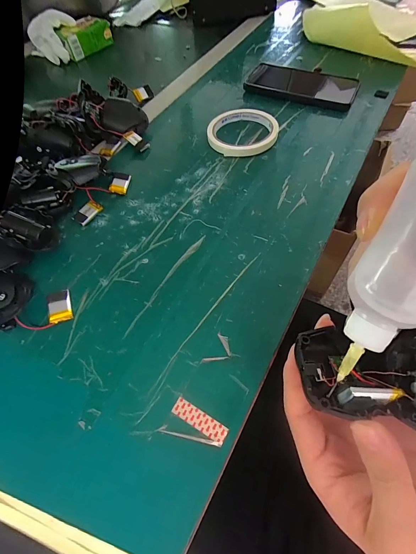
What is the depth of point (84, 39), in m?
0.59
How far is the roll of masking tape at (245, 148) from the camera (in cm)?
38.9
